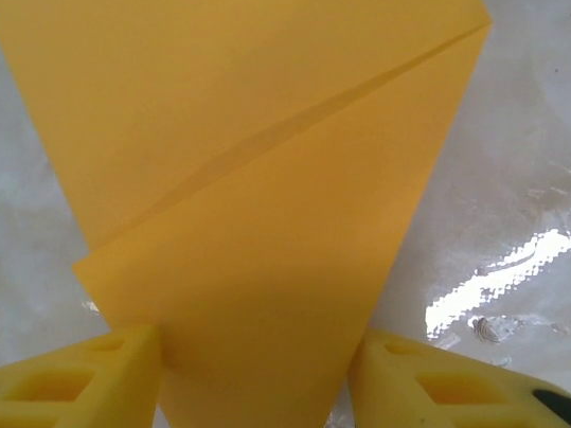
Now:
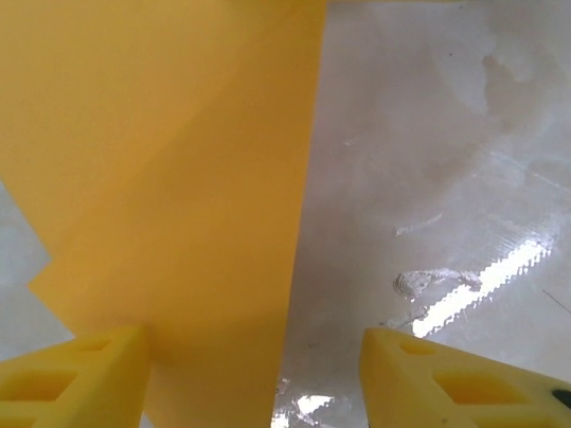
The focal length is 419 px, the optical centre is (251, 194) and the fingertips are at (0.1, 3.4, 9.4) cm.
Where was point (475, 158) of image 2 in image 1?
out of view
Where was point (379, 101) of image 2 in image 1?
[470, 124]
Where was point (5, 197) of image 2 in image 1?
[40, 218]
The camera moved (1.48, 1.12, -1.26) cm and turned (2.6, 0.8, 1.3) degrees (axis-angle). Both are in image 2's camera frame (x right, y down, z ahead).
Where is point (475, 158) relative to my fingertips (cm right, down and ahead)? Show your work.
In image 1: out of view, so can't triangulate
Depth by eye ≈ 10.6 cm
Right of the camera = (x − centre x) × depth / focal length = (475 − 251) × 10.6 / 419 = 5.7 cm
Down from the camera = (y − centre y) × depth / focal length = (158 − 194) × 10.6 / 419 = -0.9 cm
From the fingertips = (right, down, depth) − fingertips = (5.7, -0.9, 10.6) − (0.1, 3.4, 9.4) = (5.6, -4.3, 1.2) cm
Between the fingers? no
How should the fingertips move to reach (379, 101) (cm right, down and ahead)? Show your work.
In image 1: (470, 124)
Lens distortion: small
Without the rotation = (470, 124) rotated by (-2.6, -0.8, -1.3) degrees = (460, 139)
Disparity in x = 460 − 379 = 81 px
Pixels from centre = 460 − 251 = 209 px
Depth = (focal length × move right − pixels from centre × move ahead) / disparity = (419 × 1.48 − 209 × (-1.26)) / 81 = (620.12 − (-263.34)) / 81 = 883.46 / 81 = 10.9 cm
Right of the camera = (x − centre x) × depth / focal length = (379 − 251) × 10.9 / 419 = 3.3 cm
Down from the camera = (y − centre y) × depth / focal length = (101 − 194) × 10.9 / 419 = -2.4 cm
From the fingertips = (right, down, depth) − fingertips = (3.3, -2.4, 10.9) − (0.1, 3.4, 9.4) = (3.2, -5.8, 1.5) cm
Between the fingers? no
